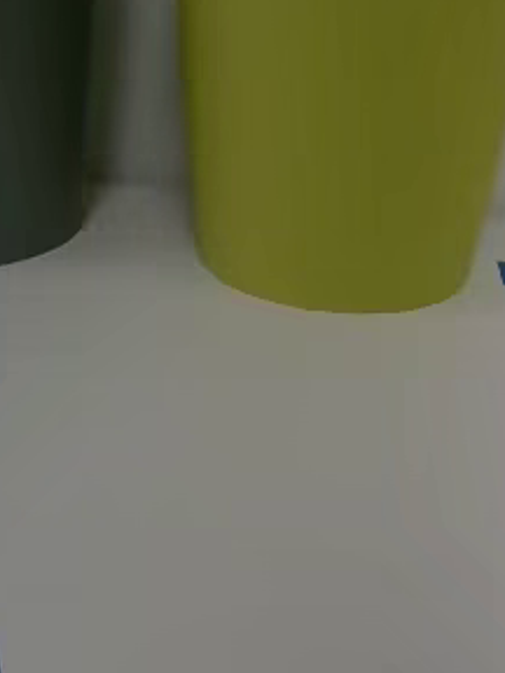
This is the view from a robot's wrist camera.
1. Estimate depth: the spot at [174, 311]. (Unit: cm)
46.0 centimetres
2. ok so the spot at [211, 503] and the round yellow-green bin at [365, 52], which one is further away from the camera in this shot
The round yellow-green bin at [365, 52]
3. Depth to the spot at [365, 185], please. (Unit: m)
0.435 metres
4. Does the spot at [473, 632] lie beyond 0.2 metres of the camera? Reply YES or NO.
YES
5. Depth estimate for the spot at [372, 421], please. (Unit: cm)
37.5 centimetres
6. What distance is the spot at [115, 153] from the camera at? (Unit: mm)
628 millimetres
